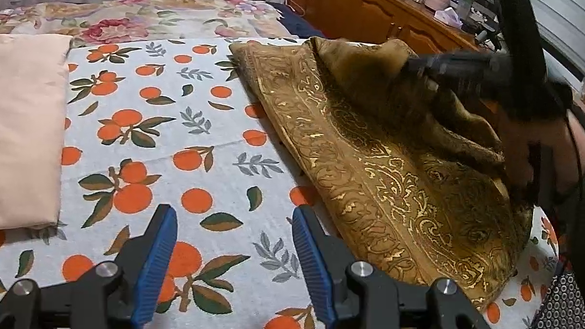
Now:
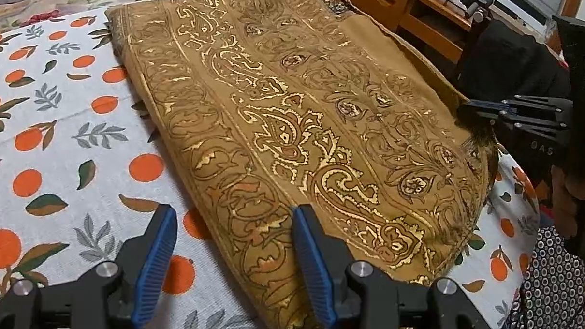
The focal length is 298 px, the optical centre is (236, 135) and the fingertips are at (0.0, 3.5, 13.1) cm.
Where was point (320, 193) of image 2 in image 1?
[419, 234]
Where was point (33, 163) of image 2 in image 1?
[199, 183]
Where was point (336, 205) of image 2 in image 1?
[429, 244]
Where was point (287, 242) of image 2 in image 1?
[405, 266]
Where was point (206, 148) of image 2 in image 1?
[347, 199]
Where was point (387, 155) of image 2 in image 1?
[460, 212]
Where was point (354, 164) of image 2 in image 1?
[438, 217]
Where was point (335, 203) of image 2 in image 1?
[428, 242]
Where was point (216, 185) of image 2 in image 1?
[357, 228]
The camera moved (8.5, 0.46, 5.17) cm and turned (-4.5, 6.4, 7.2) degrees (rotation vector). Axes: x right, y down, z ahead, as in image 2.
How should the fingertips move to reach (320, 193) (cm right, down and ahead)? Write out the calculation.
Match in image 1: (419, 234)
Lens distortion: too large to triangulate
Depth: about 15.9 cm
Right of the camera: about 4.7 cm
Down from the camera: about 3.3 cm
From the fingertips = (right, down, depth) - fingertips = (4.7, 3.3, 15.9) - (0.0, 3.5, 13.1) = (4.7, -0.2, 2.8) cm
Between the fingers? no
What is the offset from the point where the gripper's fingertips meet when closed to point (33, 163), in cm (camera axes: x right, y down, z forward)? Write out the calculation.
Match in image 1: (199, 183)
Lens distortion: too large to triangulate
Depth: about 16.0 cm
Right of the camera: about -13.1 cm
Down from the camera: about 1.8 cm
From the fingertips = (right, down, depth) - fingertips = (-13.1, 1.8, 16.0) - (0.0, 3.5, 13.1) = (-13.1, -1.7, 2.9) cm
Between the fingers? no
